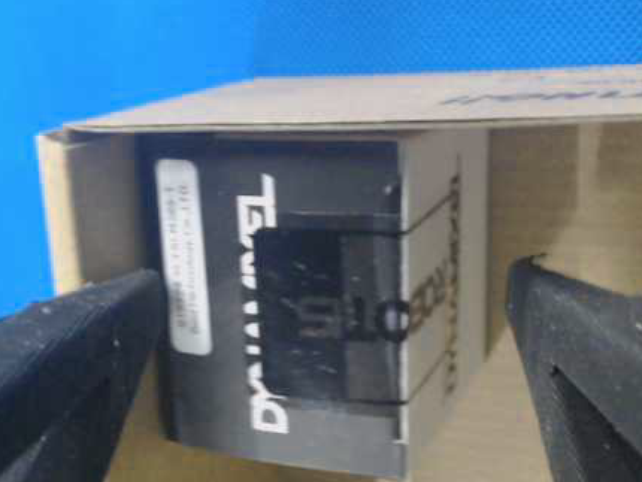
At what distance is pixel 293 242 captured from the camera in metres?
0.16

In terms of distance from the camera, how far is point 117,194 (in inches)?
6.41

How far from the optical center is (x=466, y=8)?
0.19 metres

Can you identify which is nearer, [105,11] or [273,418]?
[273,418]

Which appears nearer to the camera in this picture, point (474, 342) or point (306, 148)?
point (306, 148)

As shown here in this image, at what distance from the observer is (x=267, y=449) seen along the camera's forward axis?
17.0 cm

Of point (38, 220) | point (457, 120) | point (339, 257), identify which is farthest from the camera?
point (38, 220)

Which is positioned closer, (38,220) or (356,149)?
(356,149)

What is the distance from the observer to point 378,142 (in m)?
0.14

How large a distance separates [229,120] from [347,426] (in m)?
0.06

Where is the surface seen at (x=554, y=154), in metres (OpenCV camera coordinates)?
(0.044, -0.016, 0.186)

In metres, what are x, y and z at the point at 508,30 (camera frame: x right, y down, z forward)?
(0.035, -0.040, 0.185)

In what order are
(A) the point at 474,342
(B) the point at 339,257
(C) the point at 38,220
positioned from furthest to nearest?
(C) the point at 38,220, (A) the point at 474,342, (B) the point at 339,257

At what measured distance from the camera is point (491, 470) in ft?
0.68

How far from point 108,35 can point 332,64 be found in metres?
0.06

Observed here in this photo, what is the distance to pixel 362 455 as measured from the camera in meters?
0.16

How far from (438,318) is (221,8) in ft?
0.28

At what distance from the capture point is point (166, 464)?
187mm

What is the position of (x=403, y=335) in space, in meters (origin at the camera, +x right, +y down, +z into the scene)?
(0.013, 0.015, 0.154)

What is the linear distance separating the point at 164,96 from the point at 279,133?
7.7 centimetres

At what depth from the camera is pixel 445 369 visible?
0.18m

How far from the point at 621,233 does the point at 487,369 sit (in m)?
0.04

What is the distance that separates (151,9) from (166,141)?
68 millimetres
